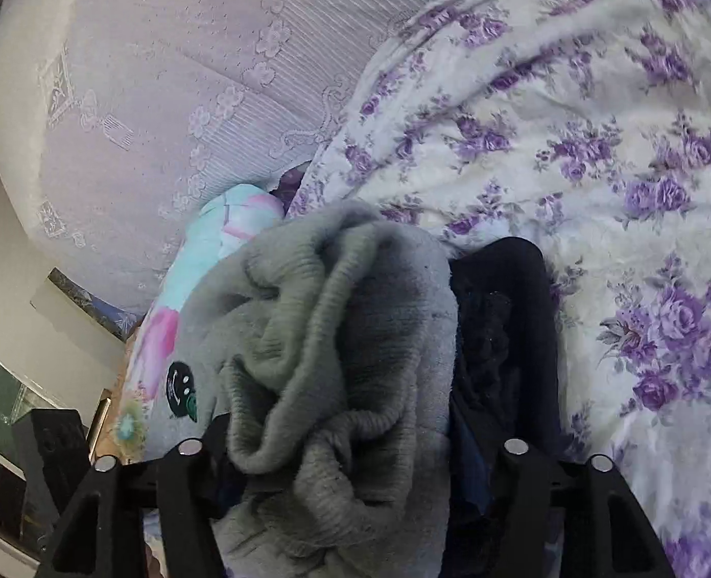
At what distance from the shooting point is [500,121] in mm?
178

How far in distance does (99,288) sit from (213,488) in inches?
46.12

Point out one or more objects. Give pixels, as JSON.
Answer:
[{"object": "pants", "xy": [334, 366]}]

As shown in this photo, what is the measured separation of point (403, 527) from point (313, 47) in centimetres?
38.6

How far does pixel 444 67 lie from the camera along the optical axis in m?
0.188

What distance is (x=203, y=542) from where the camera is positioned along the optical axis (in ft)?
0.134

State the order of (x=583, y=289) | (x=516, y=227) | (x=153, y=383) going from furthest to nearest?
(x=153, y=383)
(x=516, y=227)
(x=583, y=289)

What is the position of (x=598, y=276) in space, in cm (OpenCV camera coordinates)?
(12.4, -0.8, 12.6)

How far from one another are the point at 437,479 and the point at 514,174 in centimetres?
18.3

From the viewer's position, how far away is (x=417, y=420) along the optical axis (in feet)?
0.291

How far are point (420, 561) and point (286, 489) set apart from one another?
48 millimetres

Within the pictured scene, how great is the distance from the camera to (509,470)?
64 millimetres

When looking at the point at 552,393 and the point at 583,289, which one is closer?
the point at 552,393

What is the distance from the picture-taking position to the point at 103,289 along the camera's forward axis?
84.4cm

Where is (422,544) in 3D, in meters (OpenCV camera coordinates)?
(0.020, 0.077, 0.070)

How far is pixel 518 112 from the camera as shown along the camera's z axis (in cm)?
16.6

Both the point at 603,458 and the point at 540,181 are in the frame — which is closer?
the point at 603,458

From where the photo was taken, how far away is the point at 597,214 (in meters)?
0.133
